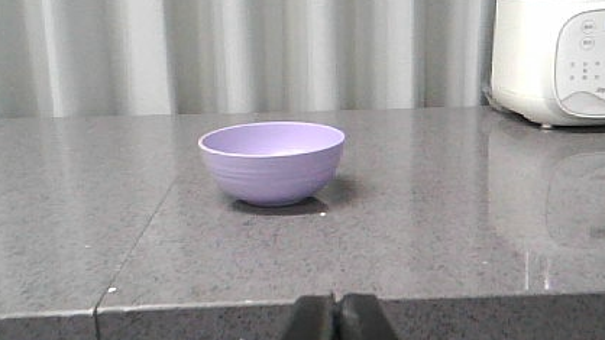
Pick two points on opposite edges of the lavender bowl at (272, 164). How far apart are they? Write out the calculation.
Physical span ≈ 11.5 cm
Opposite edges: (206, 164), (337, 164)
Apparent span = 337 − 206 = 131 px
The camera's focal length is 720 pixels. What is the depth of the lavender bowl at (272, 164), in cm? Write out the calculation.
Depth = focal length × physical span ÷ apparent span = 720 × 11.5 ÷ 131 = 63.2 cm
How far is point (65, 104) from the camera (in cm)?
105.7
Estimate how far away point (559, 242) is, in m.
0.559
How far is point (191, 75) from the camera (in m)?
1.081
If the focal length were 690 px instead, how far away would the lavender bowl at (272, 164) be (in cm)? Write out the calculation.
Depth = focal length × physical span ÷ apparent span = 690 × 11.5 ÷ 131 = 60.6 cm
